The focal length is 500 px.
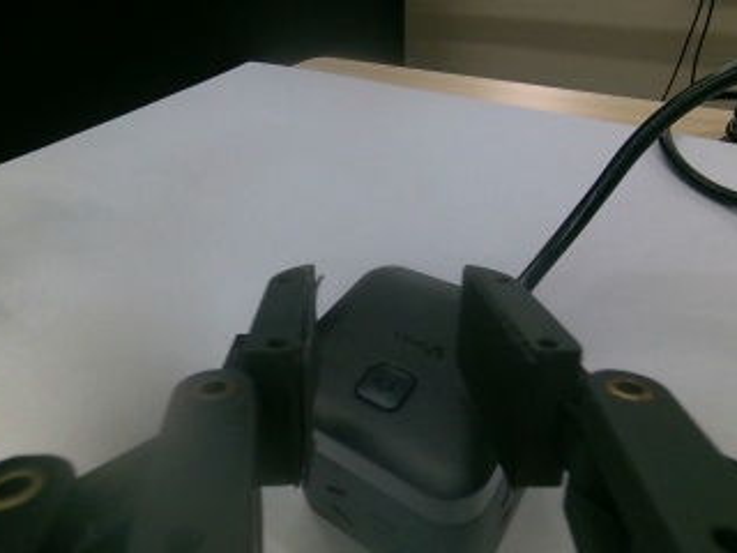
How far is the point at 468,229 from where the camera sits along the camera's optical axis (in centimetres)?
26.1

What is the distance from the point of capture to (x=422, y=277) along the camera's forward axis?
0.148 metres

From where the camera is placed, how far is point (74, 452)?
0.180 meters

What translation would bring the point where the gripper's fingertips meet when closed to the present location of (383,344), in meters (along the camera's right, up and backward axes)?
(0.000, -0.011, -0.016)

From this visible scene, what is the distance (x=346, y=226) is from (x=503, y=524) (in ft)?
0.574

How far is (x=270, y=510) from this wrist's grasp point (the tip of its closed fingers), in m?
0.087

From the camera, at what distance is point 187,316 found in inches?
9.13

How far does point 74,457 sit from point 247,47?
82.2 centimetres

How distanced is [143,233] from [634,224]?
10.57 inches

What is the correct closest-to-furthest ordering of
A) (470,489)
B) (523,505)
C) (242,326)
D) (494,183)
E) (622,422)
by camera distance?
(622,422) → (470,489) → (523,505) → (242,326) → (494,183)

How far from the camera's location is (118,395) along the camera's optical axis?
0.199m

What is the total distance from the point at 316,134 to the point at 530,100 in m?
0.189

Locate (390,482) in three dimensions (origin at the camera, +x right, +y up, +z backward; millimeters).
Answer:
(5, -44, -107)

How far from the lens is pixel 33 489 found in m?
0.056

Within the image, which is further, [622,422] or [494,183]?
[494,183]

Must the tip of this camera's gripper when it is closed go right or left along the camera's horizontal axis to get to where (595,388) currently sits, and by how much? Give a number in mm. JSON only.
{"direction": "right", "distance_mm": 27}

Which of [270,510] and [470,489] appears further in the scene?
[270,510]

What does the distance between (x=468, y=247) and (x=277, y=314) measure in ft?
0.579

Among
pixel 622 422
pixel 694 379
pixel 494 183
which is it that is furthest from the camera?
pixel 494 183

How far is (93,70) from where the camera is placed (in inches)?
25.41

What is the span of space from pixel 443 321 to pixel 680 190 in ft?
0.673

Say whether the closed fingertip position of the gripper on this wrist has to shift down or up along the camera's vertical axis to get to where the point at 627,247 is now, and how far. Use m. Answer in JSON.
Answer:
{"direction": "up", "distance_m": 0.020}

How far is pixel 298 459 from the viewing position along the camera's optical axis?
7.9cm

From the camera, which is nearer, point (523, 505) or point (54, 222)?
point (523, 505)

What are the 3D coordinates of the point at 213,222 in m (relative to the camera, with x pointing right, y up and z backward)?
(-0.093, 0.032, -0.295)

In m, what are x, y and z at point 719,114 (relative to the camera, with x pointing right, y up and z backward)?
(0.252, 0.117, -0.369)

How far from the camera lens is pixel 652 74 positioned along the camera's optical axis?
120.4 centimetres
